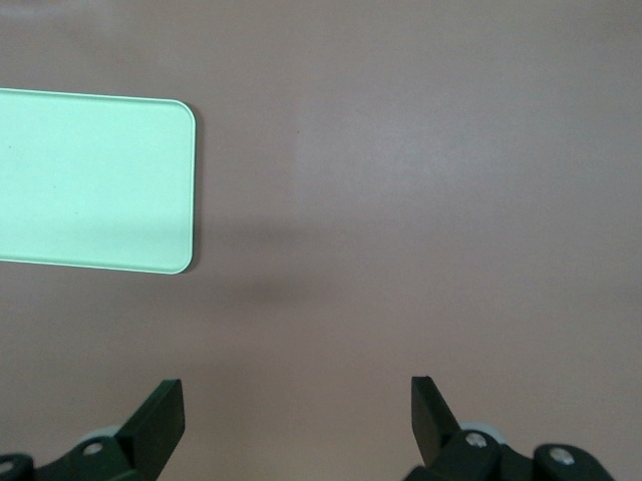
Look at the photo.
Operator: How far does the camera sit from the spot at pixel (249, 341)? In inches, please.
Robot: 25.0
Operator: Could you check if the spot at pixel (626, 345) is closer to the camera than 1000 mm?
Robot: yes
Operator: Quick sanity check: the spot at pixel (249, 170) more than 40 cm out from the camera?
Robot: yes
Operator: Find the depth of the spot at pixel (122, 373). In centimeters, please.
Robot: 65.2
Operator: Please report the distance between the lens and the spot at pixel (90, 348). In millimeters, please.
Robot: 648
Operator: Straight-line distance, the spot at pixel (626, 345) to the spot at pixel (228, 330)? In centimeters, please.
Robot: 63.6
